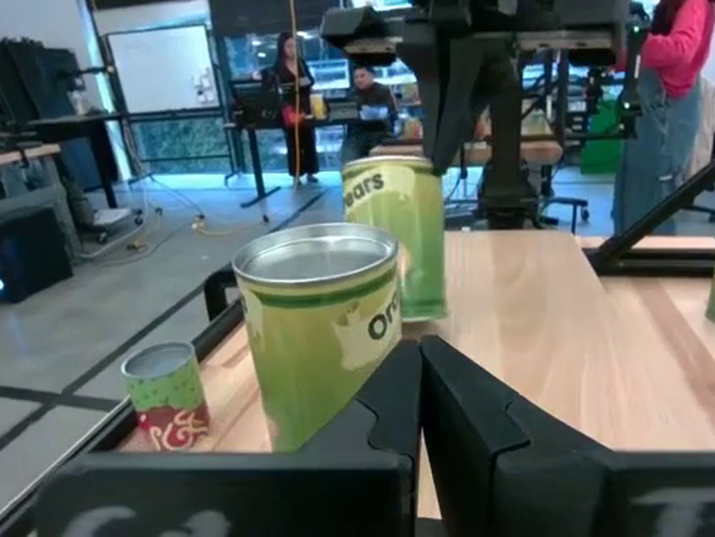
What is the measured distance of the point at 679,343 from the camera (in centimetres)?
53.6

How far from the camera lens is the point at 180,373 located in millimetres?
436

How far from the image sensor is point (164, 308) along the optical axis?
2.75 m

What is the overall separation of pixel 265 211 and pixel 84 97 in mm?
1696

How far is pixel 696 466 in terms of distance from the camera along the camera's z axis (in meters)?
0.03

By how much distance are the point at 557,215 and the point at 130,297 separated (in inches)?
112.83

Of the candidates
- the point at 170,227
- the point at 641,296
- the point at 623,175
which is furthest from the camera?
the point at 170,227

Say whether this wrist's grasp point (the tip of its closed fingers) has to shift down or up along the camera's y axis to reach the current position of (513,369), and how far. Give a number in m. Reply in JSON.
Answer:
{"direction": "down", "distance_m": 0.038}

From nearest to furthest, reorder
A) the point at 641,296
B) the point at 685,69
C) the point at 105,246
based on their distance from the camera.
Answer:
1. the point at 641,296
2. the point at 685,69
3. the point at 105,246

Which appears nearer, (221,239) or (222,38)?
(221,239)

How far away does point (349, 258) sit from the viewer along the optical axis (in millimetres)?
203

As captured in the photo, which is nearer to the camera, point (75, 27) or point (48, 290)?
point (48, 290)

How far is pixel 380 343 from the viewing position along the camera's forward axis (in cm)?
19.6

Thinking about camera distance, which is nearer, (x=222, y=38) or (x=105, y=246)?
(x=105, y=246)

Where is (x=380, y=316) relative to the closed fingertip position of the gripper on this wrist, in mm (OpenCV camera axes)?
(-4, -1, 84)

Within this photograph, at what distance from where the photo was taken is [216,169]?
16.956ft

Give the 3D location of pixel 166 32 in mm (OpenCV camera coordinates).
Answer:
(-1888, -2333, 4817)

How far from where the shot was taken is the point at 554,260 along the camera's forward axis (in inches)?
16.41

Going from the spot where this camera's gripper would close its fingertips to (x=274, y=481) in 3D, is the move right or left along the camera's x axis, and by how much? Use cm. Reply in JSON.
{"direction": "left", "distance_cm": 1.9}

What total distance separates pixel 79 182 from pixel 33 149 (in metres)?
0.90

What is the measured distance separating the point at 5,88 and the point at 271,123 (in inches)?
79.29

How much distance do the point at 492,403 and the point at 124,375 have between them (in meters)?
0.44

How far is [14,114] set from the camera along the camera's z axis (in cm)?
374.9

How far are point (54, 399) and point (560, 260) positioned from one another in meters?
2.20

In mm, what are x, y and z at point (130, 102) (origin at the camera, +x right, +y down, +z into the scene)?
(-2370, -1734, 5101)

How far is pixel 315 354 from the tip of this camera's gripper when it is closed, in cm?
8.4

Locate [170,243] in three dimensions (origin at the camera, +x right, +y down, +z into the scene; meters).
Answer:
(-1.458, -0.191, 3.814)
